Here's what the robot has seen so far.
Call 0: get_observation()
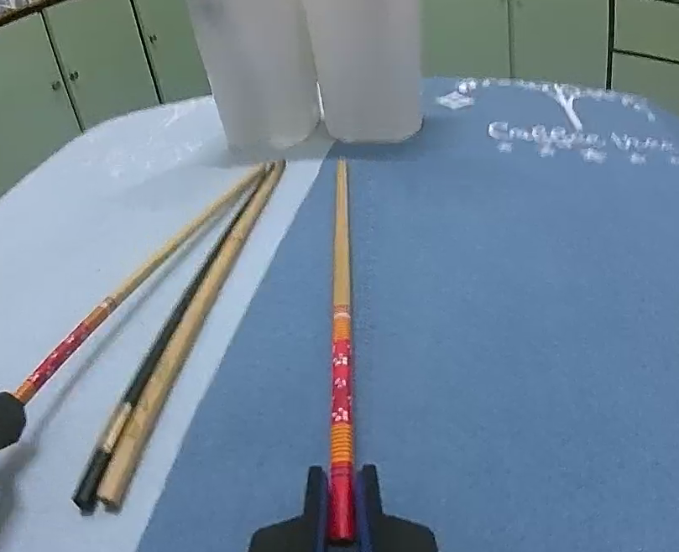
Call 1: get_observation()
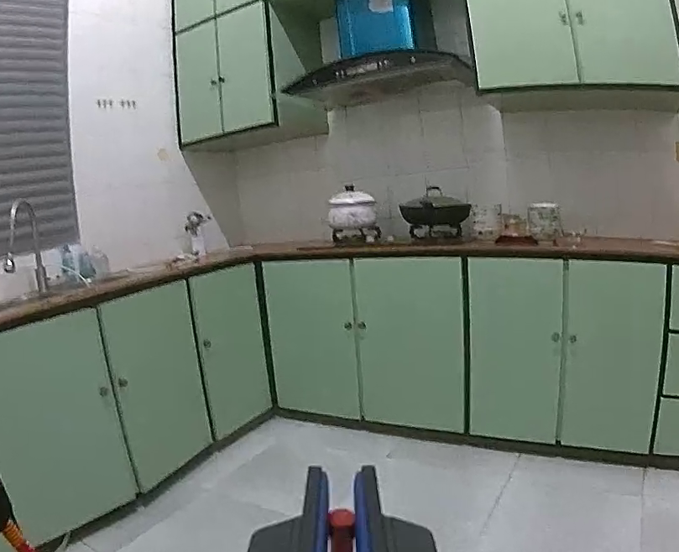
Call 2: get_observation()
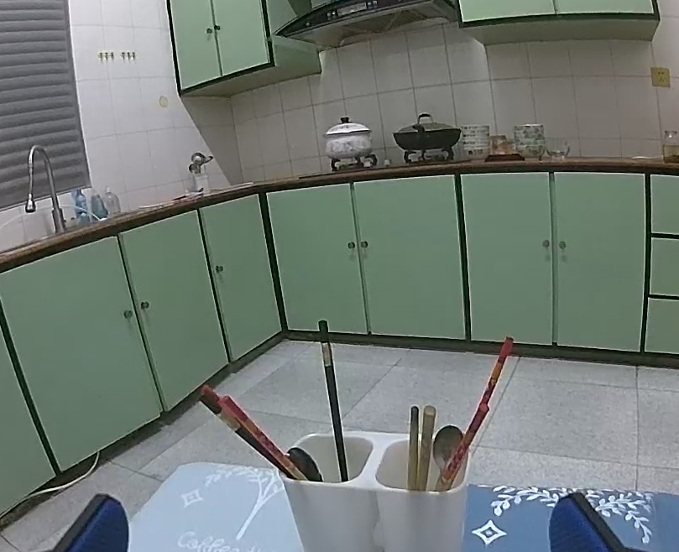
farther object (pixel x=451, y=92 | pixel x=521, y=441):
pixel x=451, y=92
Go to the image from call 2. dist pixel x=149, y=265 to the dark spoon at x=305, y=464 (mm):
1556
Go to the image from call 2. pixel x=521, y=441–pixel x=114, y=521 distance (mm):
1532
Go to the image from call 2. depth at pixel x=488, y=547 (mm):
423
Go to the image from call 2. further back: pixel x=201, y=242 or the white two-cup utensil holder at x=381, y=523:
pixel x=201, y=242
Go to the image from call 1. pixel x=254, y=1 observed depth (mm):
2198
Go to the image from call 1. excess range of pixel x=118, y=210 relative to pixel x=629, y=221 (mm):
312
